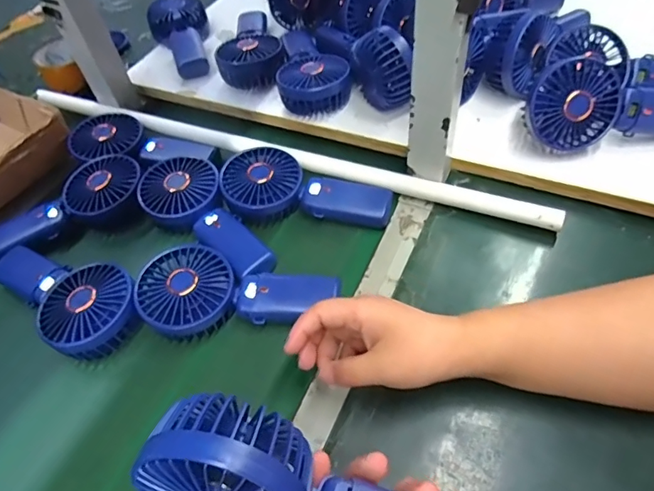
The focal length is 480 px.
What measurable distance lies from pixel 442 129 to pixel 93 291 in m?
0.351

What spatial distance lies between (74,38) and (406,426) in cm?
56.1

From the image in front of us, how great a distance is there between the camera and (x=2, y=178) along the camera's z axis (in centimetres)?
52.2

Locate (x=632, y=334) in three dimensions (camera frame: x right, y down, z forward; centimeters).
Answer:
(20.2, 5.9, 31.6)

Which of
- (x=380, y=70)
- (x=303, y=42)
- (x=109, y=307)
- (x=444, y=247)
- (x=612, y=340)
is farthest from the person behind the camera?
(x=303, y=42)

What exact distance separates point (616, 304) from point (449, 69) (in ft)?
0.721

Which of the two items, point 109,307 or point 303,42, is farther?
point 303,42

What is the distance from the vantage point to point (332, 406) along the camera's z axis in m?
0.381

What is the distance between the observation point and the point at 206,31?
71.0 cm

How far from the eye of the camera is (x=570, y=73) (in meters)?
0.456

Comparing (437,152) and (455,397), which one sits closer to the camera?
(455,397)

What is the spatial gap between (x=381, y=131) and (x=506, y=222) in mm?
176

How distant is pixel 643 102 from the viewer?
1.522 ft

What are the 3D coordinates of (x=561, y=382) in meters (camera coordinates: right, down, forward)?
(0.165, 0.097, 0.336)

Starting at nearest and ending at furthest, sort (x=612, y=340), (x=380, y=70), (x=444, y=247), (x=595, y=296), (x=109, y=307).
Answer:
(x=612, y=340)
(x=595, y=296)
(x=109, y=307)
(x=444, y=247)
(x=380, y=70)

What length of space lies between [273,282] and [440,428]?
0.610 feet

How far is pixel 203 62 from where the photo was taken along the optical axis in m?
0.636

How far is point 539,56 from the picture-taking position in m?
0.524

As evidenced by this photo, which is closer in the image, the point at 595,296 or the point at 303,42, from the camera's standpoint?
the point at 595,296

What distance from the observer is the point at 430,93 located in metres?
0.415

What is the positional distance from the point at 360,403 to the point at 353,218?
18.8 centimetres

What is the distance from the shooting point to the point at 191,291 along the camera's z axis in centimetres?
42.3

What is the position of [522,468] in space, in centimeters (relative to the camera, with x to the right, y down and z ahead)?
(13.9, 15.8, 33.9)
